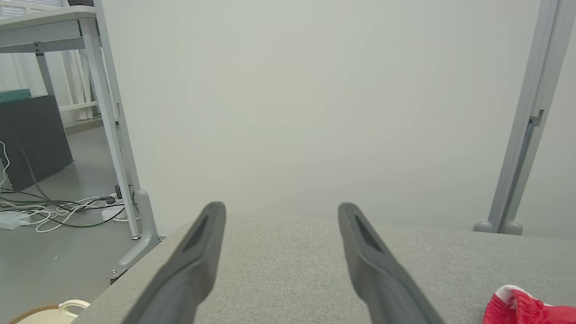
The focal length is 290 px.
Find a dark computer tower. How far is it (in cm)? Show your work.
Pixel: (23, 119)
Endpoints: (4, 103), (27, 187)
Size in pixels = √((27 − 4)² + (187 − 103)²) = 87 px
True size ≈ 43.3 cm
Distance = focal length × true size ÷ size in pixels = 290 × 43.3 ÷ 87 = 144.3 cm
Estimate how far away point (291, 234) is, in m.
0.433
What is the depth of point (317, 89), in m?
0.660
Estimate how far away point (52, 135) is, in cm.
166.1
